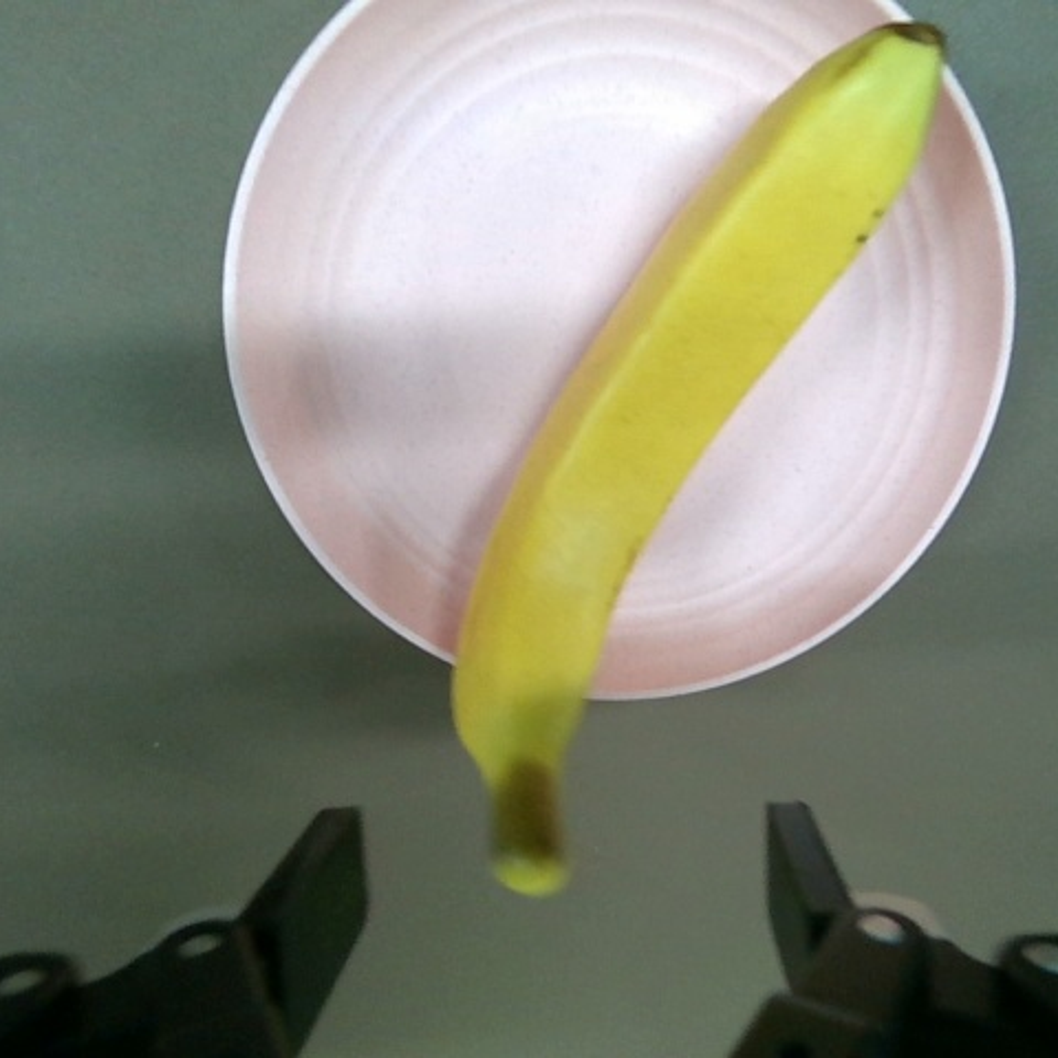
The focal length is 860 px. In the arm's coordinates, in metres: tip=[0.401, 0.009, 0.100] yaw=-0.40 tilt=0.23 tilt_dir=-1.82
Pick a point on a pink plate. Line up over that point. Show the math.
Pink plate: pixel (468, 170)
Going straight down, the gripper lands at: (569, 680)
Gap right in the image ≈ -0.022 m
Gap up in the image ≈ 0.126 m
Image right, in the arm's axes = (cos(yaw), sin(yaw)) = (cos(-0.40), sin(-0.40)) = (0.921, -0.389)
Image up, in the arm's axes = (-sin(yaw), cos(yaw)) = (0.389, 0.921)
Move = gap right * image right + gap up * image up = -0.022 * (0.921, -0.389) + 0.126 * (0.389, 0.921) = (0.029, 0.125) m
New position = tip + move = (0.401, 0.009) + (0.029, 0.125) = (0.430, 0.134) m
Distance to move = sqrt(0.029^2 + 0.125^2) = 0.128 m
Already lined up (within 0.02 m)? 0.128 >= 0.02, so no
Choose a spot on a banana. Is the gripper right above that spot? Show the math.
Banana: pixel (785, 210)
Going straight down, the gripper lands at: (569, 680)
Gap right in the image ≈ 0.050 m
Gap up in the image ≈ 0.115 m
Image right, in the arm's axes = (cos(yaw), sin(yaw)) = (cos(-0.40), sin(-0.40)) = (0.921, -0.389)
Image up, in the arm's axes = (-sin(yaw), cos(yaw)) = (0.389, 0.921)
Move = gap right * image right + gap up * image up = 0.050 * (0.921, -0.389) + 0.115 * (0.389, 0.921) = (0.091, 0.086) m
New position = tip + move = (0.401, 0.009) + (0.091, 0.086) = (0.492, 0.095) m
Distance to move = sqrt(0.091^2 + 0.086^2) = 0.125 m
Lined up (within 0.02 m)? 0.125 >= 0.02, so no
